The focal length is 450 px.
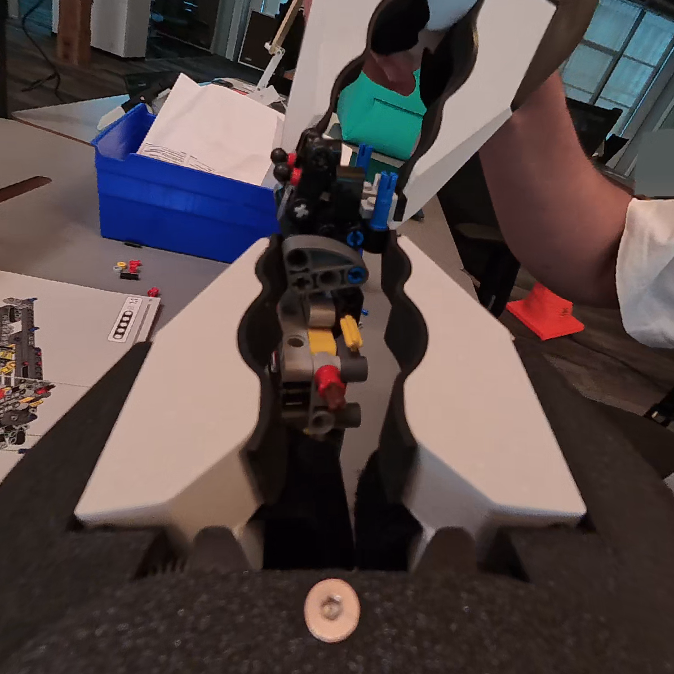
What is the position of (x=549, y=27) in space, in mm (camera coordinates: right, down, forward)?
(75, -111, 150)

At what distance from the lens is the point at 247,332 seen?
0.10 meters

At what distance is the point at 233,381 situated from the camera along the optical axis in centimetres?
8.5

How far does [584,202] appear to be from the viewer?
13.89 inches

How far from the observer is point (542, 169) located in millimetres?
322

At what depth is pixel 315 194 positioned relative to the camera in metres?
0.13

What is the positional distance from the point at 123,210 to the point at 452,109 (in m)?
0.41

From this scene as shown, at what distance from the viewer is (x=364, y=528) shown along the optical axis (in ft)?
0.99

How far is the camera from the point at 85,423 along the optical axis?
7.8cm

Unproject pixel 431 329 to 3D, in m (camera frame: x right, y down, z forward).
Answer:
(0.020, -0.003, 0.098)

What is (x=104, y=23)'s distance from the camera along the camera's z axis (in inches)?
166.99

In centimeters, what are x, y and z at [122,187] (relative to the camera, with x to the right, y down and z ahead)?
(-21.6, -15.4, 44.0)

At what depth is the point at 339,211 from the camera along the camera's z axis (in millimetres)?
128

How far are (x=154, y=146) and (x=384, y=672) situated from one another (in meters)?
0.60

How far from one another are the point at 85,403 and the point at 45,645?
0.04 m
